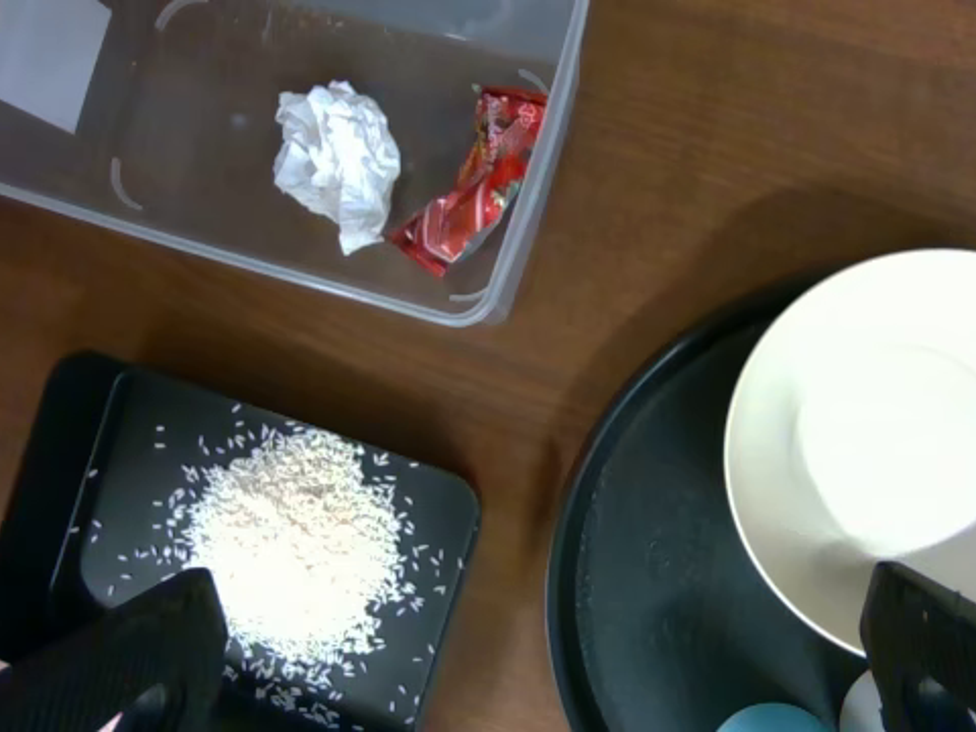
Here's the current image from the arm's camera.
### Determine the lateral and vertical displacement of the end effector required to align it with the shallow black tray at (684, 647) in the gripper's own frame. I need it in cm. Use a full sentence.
Centering the claw on the shallow black tray at (684, 647) means moving it 7.6cm to the right and 23.1cm down.

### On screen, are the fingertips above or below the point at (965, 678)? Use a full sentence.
In the image, the fingertips are above the point at (965, 678).

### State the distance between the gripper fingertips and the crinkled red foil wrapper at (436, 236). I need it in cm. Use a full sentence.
The gap from the gripper tips to the crinkled red foil wrapper at (436, 236) is around 30.2cm.

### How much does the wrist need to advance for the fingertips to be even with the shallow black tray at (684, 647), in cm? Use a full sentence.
The shallow black tray at (684, 647) lies ahead of the gripper tips, along the gripper axis, by 19.3cm.

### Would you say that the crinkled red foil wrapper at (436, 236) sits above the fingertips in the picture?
Yes.

